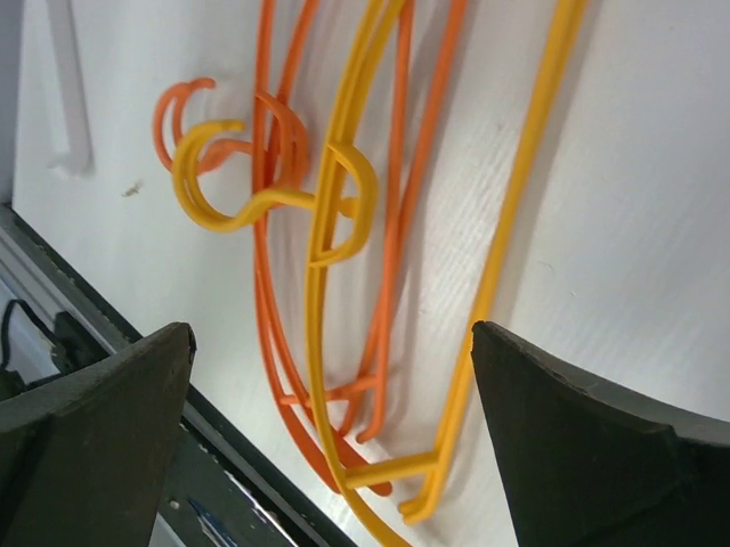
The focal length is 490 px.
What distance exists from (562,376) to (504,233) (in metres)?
0.14

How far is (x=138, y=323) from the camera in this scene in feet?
1.42

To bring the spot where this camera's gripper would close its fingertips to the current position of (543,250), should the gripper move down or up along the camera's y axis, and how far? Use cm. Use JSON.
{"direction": "up", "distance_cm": 2.8}

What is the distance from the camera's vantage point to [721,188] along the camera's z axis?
197 mm

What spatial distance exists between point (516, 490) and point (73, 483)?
93mm

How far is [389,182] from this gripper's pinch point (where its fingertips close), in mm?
125

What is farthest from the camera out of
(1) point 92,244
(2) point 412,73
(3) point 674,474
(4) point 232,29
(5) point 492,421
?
(1) point 92,244

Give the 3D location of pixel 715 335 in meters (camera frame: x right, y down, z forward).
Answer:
(0.141, 0.025, 0.206)

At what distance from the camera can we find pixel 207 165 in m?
0.31

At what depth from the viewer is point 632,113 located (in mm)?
208

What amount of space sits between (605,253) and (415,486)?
6.73 inches

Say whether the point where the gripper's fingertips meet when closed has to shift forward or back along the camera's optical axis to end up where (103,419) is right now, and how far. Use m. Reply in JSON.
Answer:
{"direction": "back", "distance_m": 0.059}

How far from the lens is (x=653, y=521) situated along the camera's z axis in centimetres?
6.8

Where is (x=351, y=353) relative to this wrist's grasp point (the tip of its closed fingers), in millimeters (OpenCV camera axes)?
(2, 33, 158)

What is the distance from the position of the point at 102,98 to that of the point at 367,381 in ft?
1.09

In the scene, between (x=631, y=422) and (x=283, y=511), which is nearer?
(x=631, y=422)

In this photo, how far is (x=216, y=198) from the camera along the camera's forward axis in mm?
350

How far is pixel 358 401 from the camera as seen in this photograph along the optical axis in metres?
0.30

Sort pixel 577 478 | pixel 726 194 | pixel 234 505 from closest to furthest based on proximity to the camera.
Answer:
1. pixel 577 478
2. pixel 726 194
3. pixel 234 505

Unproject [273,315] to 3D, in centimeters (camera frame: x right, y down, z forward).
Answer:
(-5.7, 2.6, 30.4)

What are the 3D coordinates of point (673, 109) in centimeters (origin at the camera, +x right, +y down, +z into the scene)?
(12.1, -6.5, 20.1)

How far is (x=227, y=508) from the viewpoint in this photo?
0.40 meters

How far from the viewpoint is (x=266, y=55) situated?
0.884 feet

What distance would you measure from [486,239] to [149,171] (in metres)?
0.28

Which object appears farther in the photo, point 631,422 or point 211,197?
point 211,197

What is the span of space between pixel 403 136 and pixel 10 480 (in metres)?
0.22

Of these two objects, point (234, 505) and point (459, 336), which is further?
point (234, 505)
